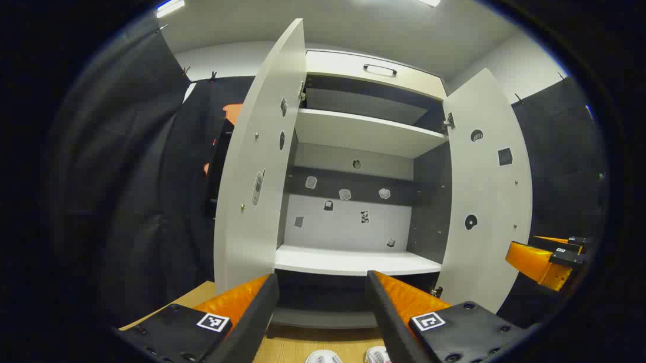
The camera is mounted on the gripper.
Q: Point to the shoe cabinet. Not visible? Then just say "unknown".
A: 352,260
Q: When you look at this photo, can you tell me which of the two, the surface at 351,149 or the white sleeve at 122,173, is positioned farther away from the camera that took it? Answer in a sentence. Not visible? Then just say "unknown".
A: unknown
